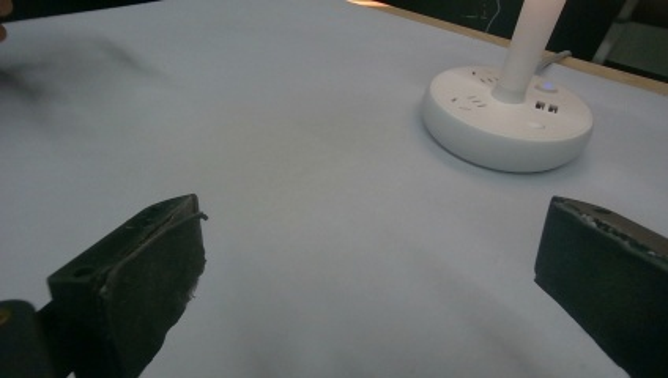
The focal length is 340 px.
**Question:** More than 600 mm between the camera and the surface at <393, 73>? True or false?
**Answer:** False

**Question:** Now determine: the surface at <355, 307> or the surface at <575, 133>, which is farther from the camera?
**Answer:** surface at <575, 133>

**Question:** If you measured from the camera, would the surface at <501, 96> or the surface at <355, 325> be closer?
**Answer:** surface at <355, 325>

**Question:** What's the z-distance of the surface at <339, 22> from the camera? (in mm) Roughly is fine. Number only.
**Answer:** 458

